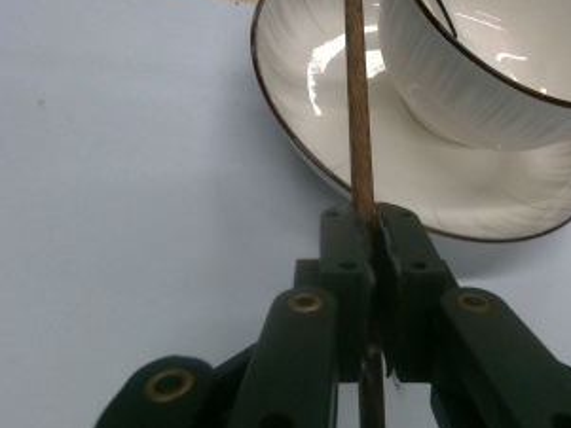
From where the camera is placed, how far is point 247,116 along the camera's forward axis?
198 mm

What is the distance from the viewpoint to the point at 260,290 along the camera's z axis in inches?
6.39

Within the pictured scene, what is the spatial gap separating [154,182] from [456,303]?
0.137 metres

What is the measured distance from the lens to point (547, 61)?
0.614 ft

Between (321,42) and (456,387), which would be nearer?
(456,387)

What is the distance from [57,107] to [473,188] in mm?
190

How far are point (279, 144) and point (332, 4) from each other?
88mm

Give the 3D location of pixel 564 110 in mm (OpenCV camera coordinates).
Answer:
(99, -37, 136)

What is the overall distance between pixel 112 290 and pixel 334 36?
0.164m

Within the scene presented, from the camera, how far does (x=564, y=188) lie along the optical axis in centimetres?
18.1

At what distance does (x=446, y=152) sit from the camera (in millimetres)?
200

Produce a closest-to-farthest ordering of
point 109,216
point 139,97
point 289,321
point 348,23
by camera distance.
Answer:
point 289,321, point 348,23, point 109,216, point 139,97

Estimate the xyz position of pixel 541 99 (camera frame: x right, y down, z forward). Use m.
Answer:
(0.089, -0.040, 0.134)

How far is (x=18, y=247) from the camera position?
0.155 metres

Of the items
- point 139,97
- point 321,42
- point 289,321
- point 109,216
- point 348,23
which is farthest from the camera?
point 321,42

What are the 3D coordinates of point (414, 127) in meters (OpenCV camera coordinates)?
(0.065, -0.043, 0.201)

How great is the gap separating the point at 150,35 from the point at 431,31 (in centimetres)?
13.7

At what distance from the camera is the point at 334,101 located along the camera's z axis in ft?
0.664

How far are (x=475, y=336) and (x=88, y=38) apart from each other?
0.690 feet

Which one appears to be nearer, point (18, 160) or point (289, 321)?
point (289, 321)

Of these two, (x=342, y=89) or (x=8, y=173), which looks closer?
(x=8, y=173)

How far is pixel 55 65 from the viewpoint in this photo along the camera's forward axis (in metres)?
0.192

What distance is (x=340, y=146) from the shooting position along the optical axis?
0.623 feet
